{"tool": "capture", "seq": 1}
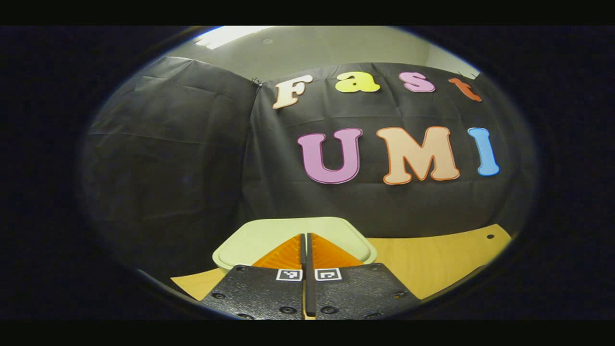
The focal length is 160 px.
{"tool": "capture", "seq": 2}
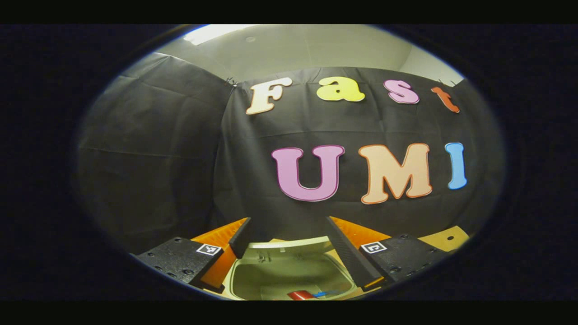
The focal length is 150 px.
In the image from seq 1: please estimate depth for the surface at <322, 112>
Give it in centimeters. 67.8
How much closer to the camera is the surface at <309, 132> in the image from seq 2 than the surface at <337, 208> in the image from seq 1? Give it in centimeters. 11.8
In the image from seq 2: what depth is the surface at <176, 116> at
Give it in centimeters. 45.0
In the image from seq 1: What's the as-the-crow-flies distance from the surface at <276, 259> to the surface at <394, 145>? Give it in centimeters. 60.1
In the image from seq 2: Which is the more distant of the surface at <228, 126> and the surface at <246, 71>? surface at <246, 71>
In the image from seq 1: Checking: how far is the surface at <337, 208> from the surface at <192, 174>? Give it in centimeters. 69.7
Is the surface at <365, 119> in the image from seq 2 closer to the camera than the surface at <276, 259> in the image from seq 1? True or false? False.
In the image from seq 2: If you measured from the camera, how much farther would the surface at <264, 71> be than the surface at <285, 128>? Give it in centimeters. 20.5
